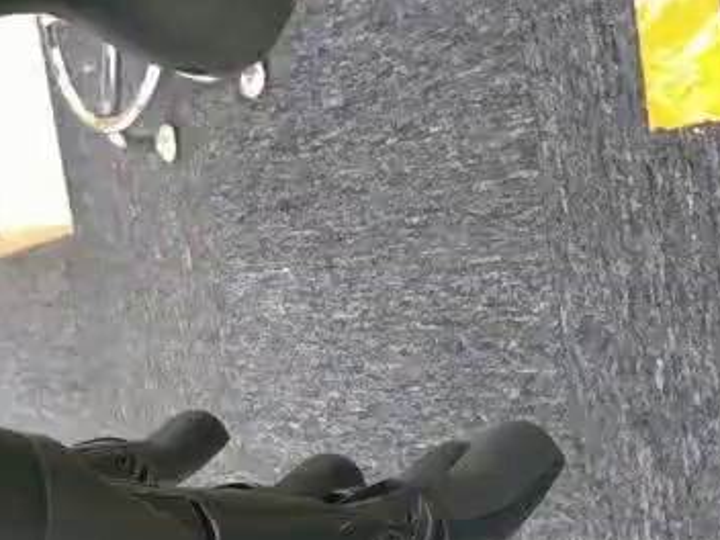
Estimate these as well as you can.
The spot at (422, 129) is how far from the camera?
(A) 1.298 meters
(B) 3.715 meters
(C) 2.196 meters
(D) 0.768 meters
Answer:
D
From the camera's point of view, is the spot at (119, 375) or the spot at (164, 234) farther away?
(A) the spot at (164, 234)
(B) the spot at (119, 375)
Answer:
B
Please tell me the depth of the spot at (301, 232) as seen from the camera.
(A) 1.634 meters
(B) 0.917 meters
Answer:
B
Work out how far the spot at (166, 375) is from the spot at (72, 256).
(A) 0.144 meters
(B) 0.289 meters
(C) 0.072 meters
(D) 0.036 meters
Answer:
B
Figure out whether the spot at (72, 256) or the spot at (346, 213) is nearer the camera.
(A) the spot at (72, 256)
(B) the spot at (346, 213)
Answer:
B
How far off is the spot at (166, 375) from whoever took this picture?
(A) 1.908 meters
(B) 0.740 meters
(C) 1.188 meters
(D) 3.064 meters
Answer:
C
